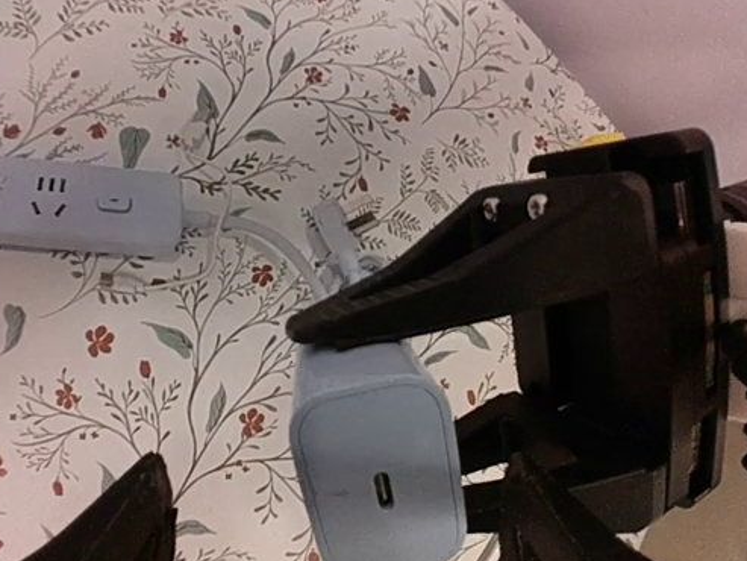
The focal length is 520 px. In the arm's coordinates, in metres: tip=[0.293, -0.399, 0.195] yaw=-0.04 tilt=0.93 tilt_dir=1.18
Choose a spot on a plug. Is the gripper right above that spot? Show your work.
Plug: at (378, 463)
Where the gripper would land: (336, 487)
Error right in the picture ≈ 0.000 m
Error up in the picture ≈ 0.005 m
Picture right, in the arm's axes = (cos(yaw), sin(yaw)) = (cos(-0.04), sin(-0.04)) = (0.999, -0.040)
Picture up, in the arm's axes = (-sin(yaw), cos(yaw)) = (0.040, 0.999)
Move = error right × picture right + error up × picture up = 0.000 × (0.999, -0.040) + 0.005 × (0.040, 0.999) = (0.000, 0.005) m
Target = tip + move = (0.293, -0.399) + (0.000, 0.005) = (0.293, -0.394) m
Distance to move = √(0.000² + 0.005²) = 0.005 m
Lined up (within 0.02 m)? 0.005 < 0.02, so yes
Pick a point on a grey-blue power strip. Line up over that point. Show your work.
Grey-blue power strip: at (29, 205)
Where the gripper would land: (336, 487)
Error right in the picture ≈ -0.102 m
Error up in the picture ≈ 0.114 m
Picture right, in the arm's axes = (cos(yaw), sin(yaw)) = (cos(-0.04), sin(-0.04)) = (0.999, -0.040)
Picture up, in the arm's axes = (-sin(yaw), cos(yaw)) = (0.040, 0.999)
Move = error right × picture right + error up × picture up = -0.102 × (0.999, -0.040) + 0.114 × (0.040, 0.999) = (-0.097, 0.118) m
Target = tip + move = (0.293, -0.399) + (-0.097, 0.118) = (0.196, -0.281) m
Distance to move = √((-0.097)² + 0.118²) = 0.153 m
Lined up already (within 0.02 m)? 0.153 ≥ 0.02, so no
